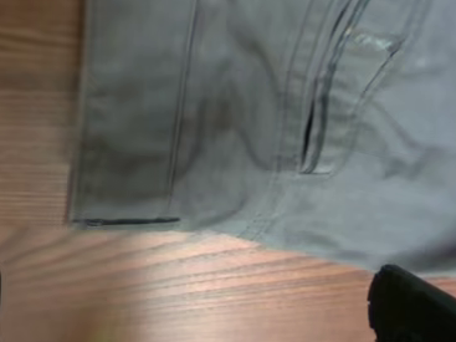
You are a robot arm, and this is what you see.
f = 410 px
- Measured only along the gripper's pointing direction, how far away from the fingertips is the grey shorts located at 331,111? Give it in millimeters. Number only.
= 105
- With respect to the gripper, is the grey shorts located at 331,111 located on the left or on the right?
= right
